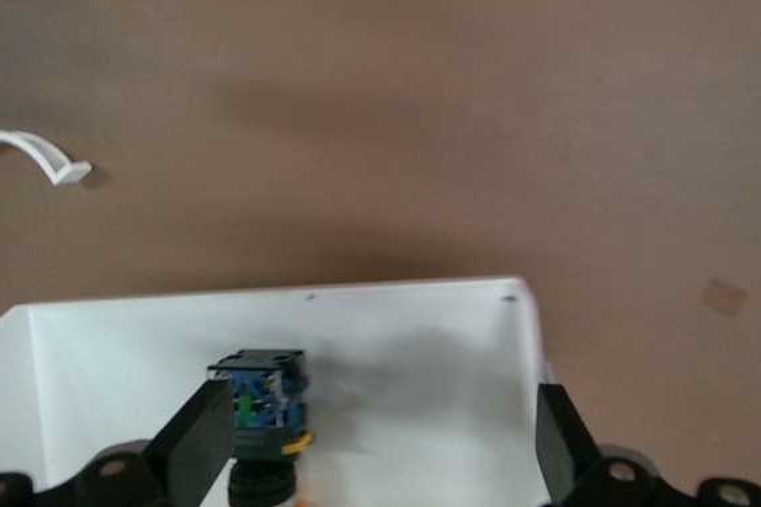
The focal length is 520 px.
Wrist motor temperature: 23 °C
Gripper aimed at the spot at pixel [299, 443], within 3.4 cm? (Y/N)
N
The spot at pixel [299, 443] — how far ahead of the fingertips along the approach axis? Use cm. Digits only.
6.8
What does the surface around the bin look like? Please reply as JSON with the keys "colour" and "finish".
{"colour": "brown", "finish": "plain and mostly smooth"}
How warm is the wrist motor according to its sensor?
The wrist motor is at 23 °C.
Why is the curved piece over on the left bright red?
It's white, not red.
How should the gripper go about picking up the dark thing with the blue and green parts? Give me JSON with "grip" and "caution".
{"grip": "close gently on the sides of its dark casing", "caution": "avoid squeezing the exposed inner parts or knocking the container wall"}
